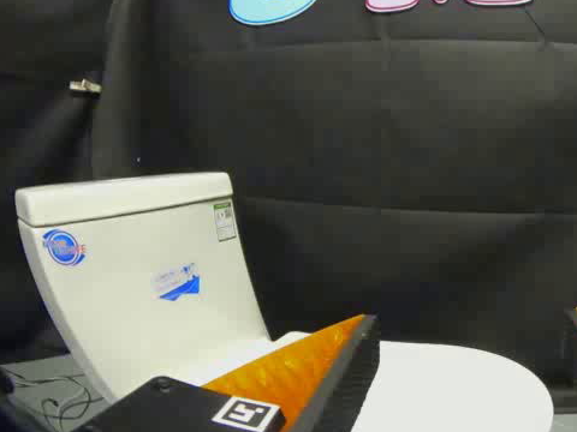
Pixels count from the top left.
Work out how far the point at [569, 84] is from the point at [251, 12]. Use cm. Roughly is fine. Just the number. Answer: 75
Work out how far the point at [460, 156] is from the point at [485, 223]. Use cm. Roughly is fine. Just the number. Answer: 15
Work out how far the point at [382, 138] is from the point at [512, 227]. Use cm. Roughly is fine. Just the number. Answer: 32
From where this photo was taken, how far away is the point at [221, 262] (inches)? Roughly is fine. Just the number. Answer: 22
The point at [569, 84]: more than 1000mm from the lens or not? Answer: no
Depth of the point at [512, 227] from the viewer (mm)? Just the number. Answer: 632
